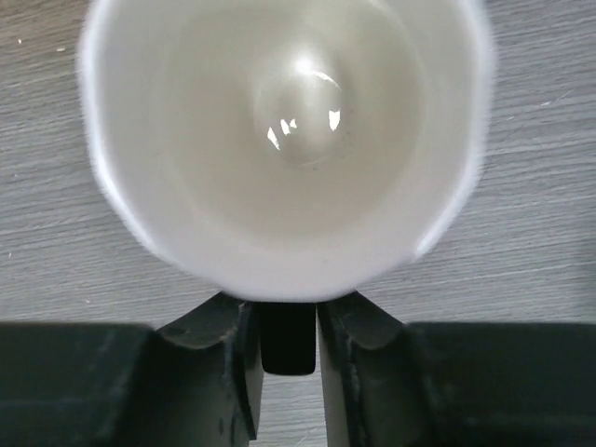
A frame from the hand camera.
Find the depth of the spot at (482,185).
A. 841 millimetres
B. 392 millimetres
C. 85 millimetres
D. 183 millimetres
D
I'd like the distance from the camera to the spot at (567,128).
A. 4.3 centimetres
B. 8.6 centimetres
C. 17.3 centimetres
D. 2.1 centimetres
C
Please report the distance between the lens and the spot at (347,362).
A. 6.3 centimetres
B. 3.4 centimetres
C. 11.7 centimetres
A
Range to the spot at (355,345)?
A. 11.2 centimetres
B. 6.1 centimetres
B
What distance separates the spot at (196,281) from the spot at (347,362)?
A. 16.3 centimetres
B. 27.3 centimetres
A
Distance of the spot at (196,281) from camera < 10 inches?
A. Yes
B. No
A
